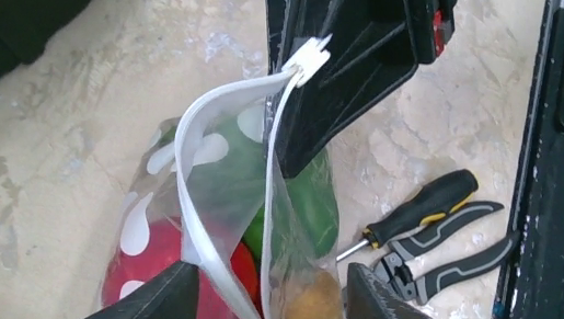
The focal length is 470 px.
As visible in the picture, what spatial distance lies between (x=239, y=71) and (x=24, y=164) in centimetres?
18.8

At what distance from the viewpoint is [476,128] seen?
416 mm

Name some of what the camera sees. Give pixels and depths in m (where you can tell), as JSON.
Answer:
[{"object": "bag", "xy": [225, 162], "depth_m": 0.181}, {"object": "zipper", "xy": [209, 250]}]

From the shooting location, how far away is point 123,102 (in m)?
0.398

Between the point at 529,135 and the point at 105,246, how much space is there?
1.220ft

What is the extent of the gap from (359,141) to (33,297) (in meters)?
0.282

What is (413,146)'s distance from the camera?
40.6 cm

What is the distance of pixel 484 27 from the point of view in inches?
17.72

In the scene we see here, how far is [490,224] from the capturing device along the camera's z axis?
0.388 m

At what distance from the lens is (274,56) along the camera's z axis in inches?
7.44

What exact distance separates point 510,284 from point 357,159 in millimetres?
161

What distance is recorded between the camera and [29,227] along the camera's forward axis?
1.182 feet

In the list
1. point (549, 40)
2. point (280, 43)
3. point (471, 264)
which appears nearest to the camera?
point (280, 43)

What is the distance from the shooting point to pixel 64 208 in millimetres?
367

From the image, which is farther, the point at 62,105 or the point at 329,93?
the point at 62,105

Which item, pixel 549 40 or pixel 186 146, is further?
pixel 549 40

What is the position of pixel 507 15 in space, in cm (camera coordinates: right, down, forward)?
(21.8, -13.8, 45.7)

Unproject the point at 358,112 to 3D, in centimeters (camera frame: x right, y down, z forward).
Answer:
(3.3, -2.0, 20.2)
